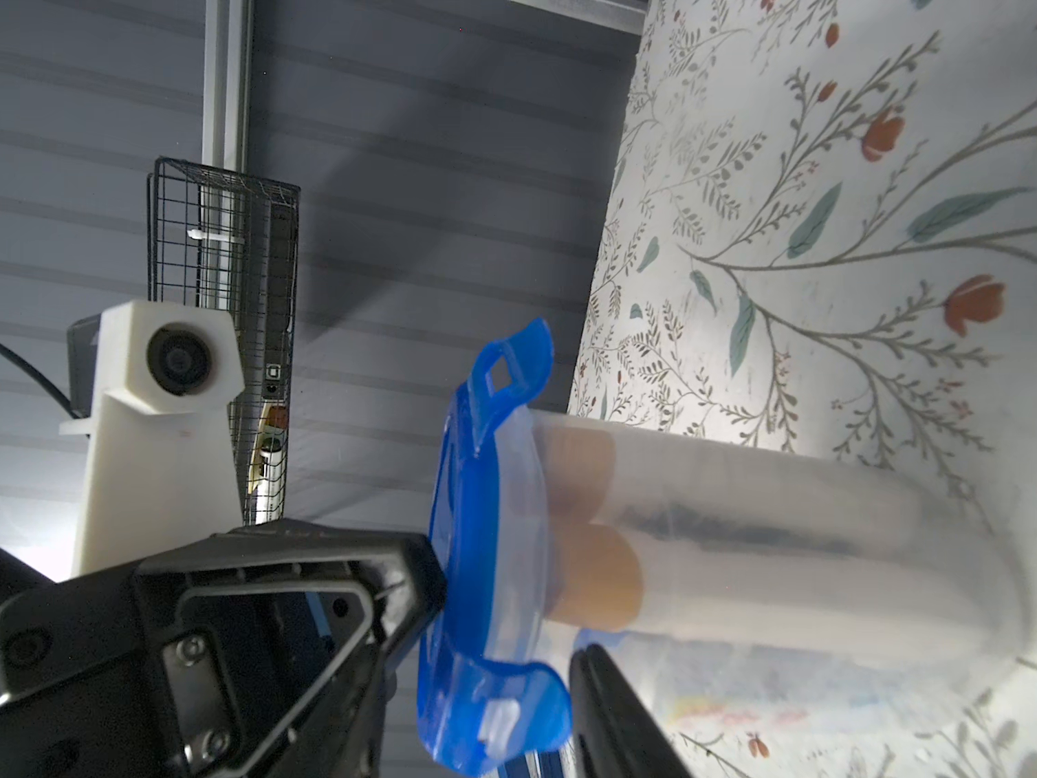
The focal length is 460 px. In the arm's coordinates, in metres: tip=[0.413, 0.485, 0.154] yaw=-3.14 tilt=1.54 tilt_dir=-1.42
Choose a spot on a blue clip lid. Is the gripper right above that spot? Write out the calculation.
Blue clip lid: pixel (465, 544)
Going straight down, the gripper lands at: (664, 691)
Error right in the image: about 0.018 m (measured parallel to the ground, though from here the point appears left of the landing spot)
Error up in the image: about 0.014 m
Image right, in the arm's axes = (cos(yaw), sin(yaw)) = (cos(-3.14), sin(-3.14)) = (-1.000, -0.002)
Image up, in the arm's axes = (-sin(yaw), cos(yaw)) = (0.002, -1.000)
Move = error right * image right + error up * image up = 0.018 * (-1.000, -0.002) + 0.014 * (0.002, -1.000) = (-0.018, -0.014) m
Target = tip + move = (0.413, 0.485) + (-0.018, -0.014) = (0.395, 0.471) m
Length of the move = sqrt((-0.018)^2 + (-0.014)^2) = 0.023 m
Lined up (within 0.02 m)? 0.023 >= 0.02, so no
